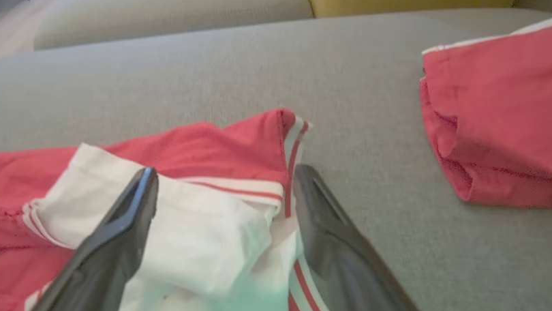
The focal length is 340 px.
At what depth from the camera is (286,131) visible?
21.2 cm

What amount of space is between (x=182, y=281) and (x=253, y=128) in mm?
101

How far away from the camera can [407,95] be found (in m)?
0.294

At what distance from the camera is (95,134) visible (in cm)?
26.3

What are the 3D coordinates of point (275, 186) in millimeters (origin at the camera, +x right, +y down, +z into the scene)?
(-1, 18, 194)

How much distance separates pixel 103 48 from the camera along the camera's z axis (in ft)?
1.302

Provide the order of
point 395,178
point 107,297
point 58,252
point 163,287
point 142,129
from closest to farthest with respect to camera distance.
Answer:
point 107,297, point 163,287, point 58,252, point 395,178, point 142,129

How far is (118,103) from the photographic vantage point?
295 millimetres

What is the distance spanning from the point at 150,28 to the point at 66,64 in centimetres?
25.1

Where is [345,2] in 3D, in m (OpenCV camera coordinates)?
(0.114, -0.254, 0.575)

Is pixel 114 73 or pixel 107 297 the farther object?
pixel 114 73

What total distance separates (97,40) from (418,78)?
557 millimetres

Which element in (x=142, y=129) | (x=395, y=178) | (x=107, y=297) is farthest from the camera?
(x=142, y=129)

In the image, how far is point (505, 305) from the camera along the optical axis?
0.181m

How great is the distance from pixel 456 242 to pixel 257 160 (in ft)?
0.391

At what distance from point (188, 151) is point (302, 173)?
13.2 centimetres

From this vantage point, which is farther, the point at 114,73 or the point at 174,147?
the point at 114,73

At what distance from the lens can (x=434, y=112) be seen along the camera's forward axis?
0.250m

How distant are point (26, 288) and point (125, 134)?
131 mm

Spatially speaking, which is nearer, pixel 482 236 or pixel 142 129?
pixel 482 236

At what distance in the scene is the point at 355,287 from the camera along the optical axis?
0.073 metres

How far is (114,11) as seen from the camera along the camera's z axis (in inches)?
23.36

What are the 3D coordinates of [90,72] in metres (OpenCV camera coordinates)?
(-0.207, -0.093, 0.347)
